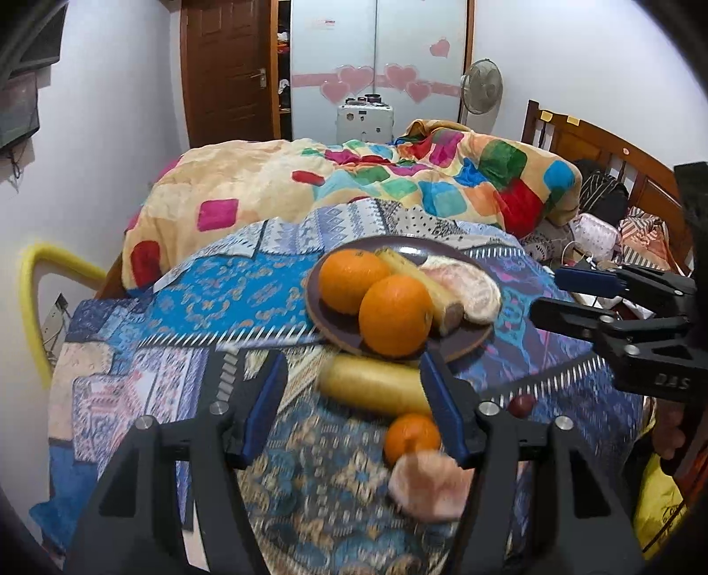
Which is nearest the camera out of pixel (544,317) and pixel (393,60)? Format: JSON
=> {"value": "pixel (544,317)"}
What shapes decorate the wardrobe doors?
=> Pink hearts
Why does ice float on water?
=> Ice is less dense than liquid water.
If you measured from the camera, would pixel (156,311) or pixel (182,195) be closer? Format: JSON
=> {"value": "pixel (156,311)"}
Which of the two, the loose yellow banana at (372,390) or the dark round plate at (461,350), is further from the camera? Format: JSON
=> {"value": "dark round plate"}
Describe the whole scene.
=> In a bedroom, a plate of food sits on a patchwork cloth, with more items lying loose in front of it. A colourful blanket is bunched up behind, and a door, a wardrobe and a fan are in the background. Dark gripper parts show at the bottom and right.
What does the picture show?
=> A gripper's dark jaws reach toward fruit on and around a plate, with a bedroom behind.
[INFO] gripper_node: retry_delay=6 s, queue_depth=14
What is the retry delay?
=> 6 s
